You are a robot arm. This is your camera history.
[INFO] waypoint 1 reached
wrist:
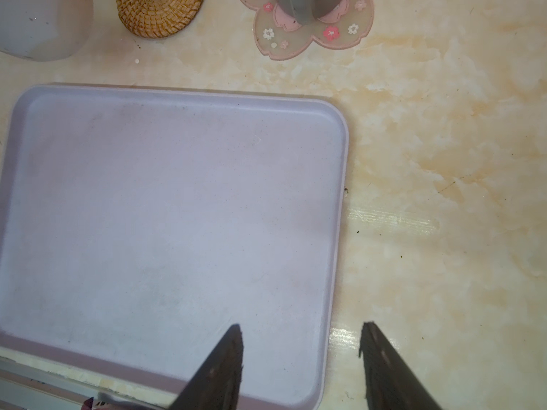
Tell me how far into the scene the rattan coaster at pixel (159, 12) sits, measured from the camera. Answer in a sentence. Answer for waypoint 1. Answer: It's 11.0 inches away.
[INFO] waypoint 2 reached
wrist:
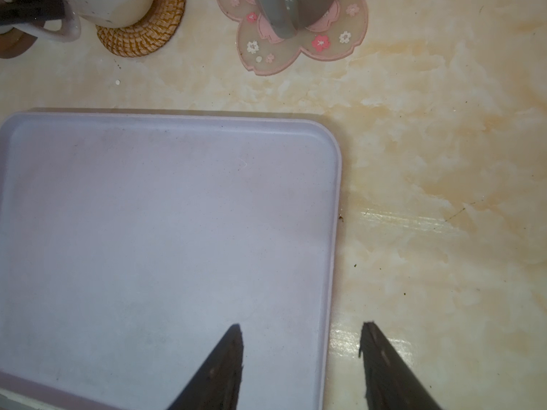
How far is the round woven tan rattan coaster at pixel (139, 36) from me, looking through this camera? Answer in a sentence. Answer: I'd say 10.3 inches.
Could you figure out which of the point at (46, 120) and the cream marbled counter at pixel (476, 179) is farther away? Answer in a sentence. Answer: The point at (46, 120) is the more distant one.
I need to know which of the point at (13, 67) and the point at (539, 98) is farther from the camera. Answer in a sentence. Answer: The point at (13, 67) is deeper.
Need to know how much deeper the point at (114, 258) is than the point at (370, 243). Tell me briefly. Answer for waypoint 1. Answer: Roughly 2.7 inches.
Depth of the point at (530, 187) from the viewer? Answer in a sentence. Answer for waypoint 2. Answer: The camera is 6.2 inches from the point at (530, 187).
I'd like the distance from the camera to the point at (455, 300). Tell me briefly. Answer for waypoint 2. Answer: About 6.7 inches.
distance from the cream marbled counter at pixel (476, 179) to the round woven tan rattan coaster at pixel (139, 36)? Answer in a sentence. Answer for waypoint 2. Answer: That's roughly 13.3 inches.
